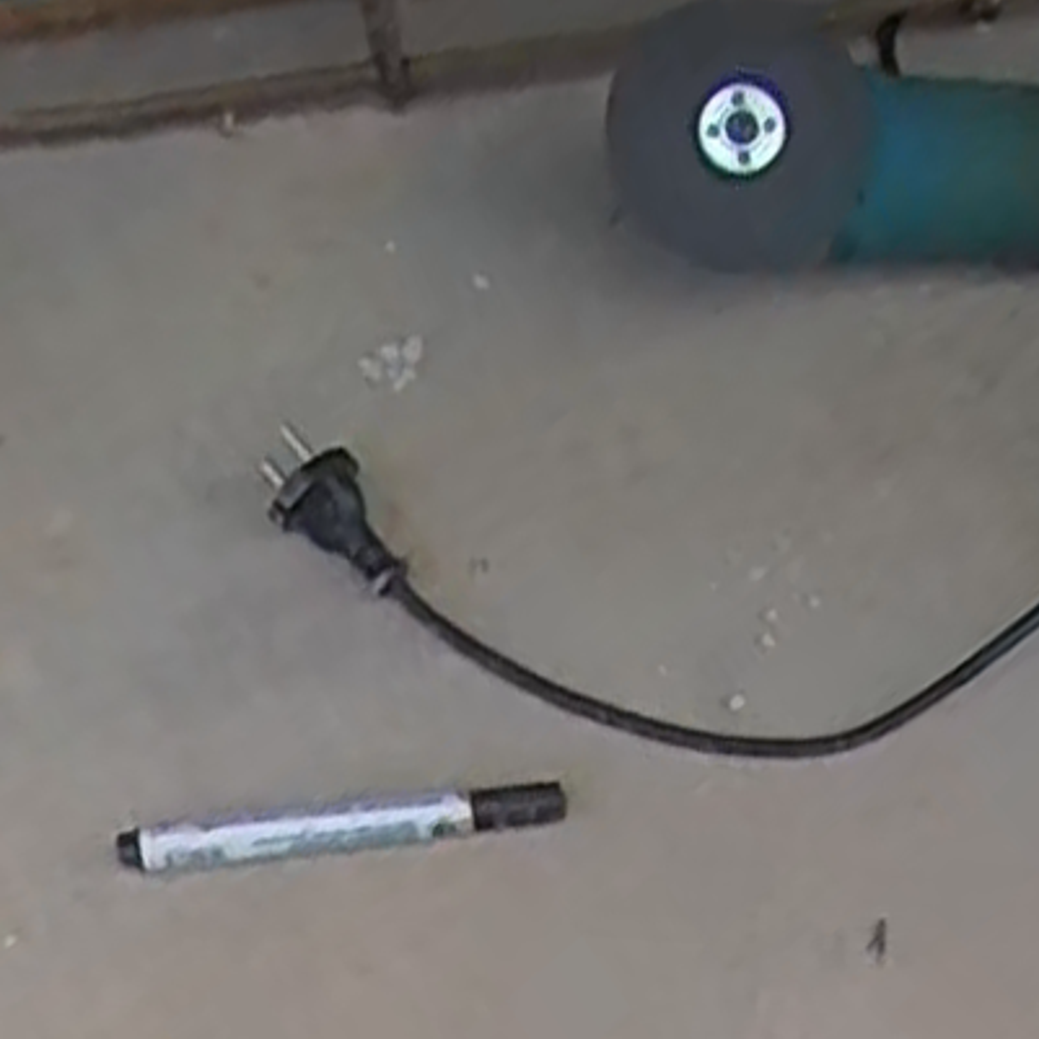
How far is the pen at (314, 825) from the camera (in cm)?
61.0
